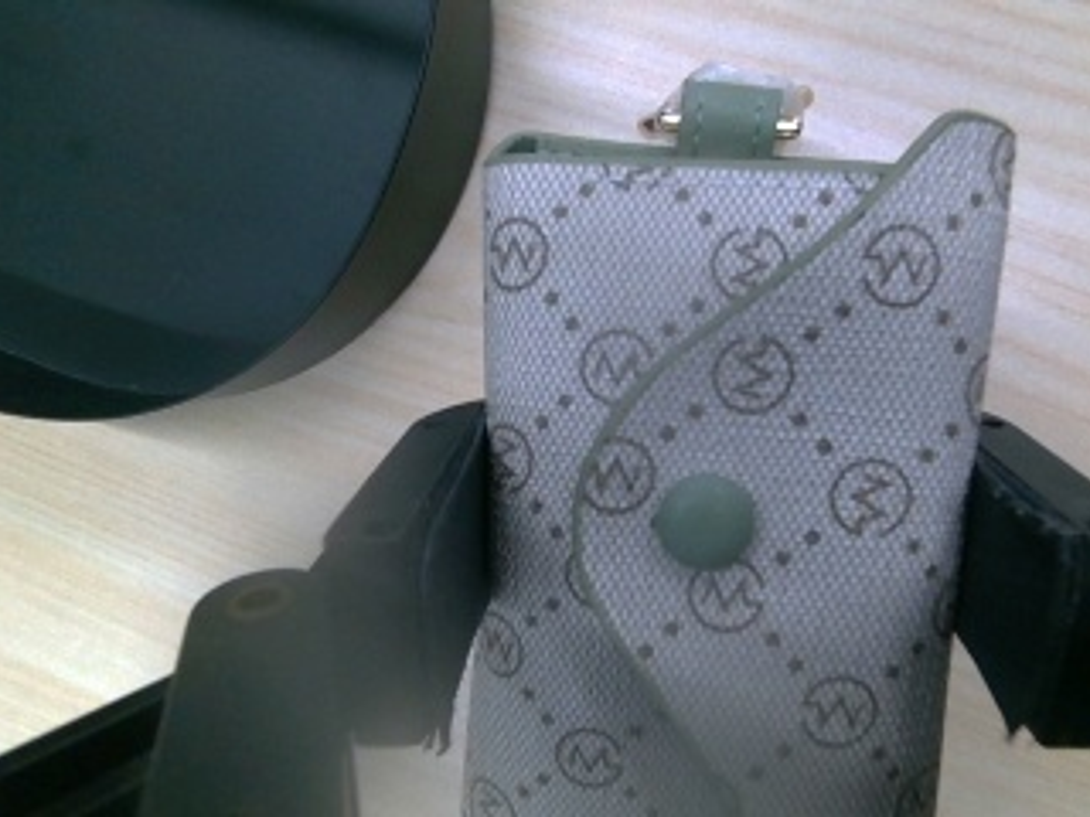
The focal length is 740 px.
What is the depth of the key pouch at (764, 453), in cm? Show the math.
Physical size ~ 5.0 cm
Endpoints: (490, 445), (967, 460)
Apparent size = sqrt((967 - 490)**2 + (460 - 445)**2) = 477 px
Depth = focal length * physical size / apparent size = 740 * 5.0 / 477 = 7.8 cm
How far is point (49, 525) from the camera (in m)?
0.171
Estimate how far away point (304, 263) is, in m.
0.154
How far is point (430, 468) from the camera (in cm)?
7.8
